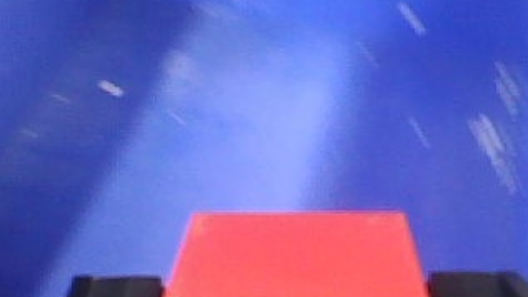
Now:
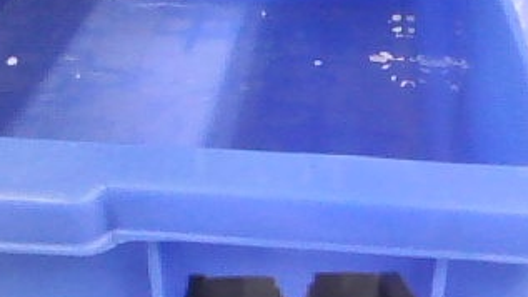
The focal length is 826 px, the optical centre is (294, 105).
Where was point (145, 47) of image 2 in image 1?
[243, 85]
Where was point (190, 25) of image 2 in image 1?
[290, 61]
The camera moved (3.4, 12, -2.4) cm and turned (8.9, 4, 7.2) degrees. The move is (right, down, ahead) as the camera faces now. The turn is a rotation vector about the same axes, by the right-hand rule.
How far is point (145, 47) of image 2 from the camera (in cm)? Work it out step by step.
Match in image 1: (243, 85)
Lens distortion: small
With the camera's turn undone = (243, 85) rotated by (-8.9, -4, -7.2) degrees = (190, 224)
Parallax in y = 224 - 47 = 177 px
Pixels from centre = 224 - 105 = 119 px
Depth = (focal length * move down - pixels from centre * move ahead) / parallax = (826 * 12 - 119 * (-2.4)) / 177 = (9912 - (-285.6)) / 177 = 10197.6 / 177 = 57.6 cm
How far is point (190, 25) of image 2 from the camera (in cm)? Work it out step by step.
Match in image 1: (290, 61)
Lens distortion: small
With the camera's turn undone = (290, 61) rotated by (-8.9, -4, -7.2) degrees = (235, 194)
Parallax in y = 194 - 25 = 169 px
Pixels from centre = 194 - 105 = 89 px
Depth = (focal length * move down - pixels from centre * move ahead) / parallax = (826 * 12 - 89 * (-2.4)) / 169 = (9912 - (-213.6)) / 169 = 10125.6 / 169 = 59.9 cm
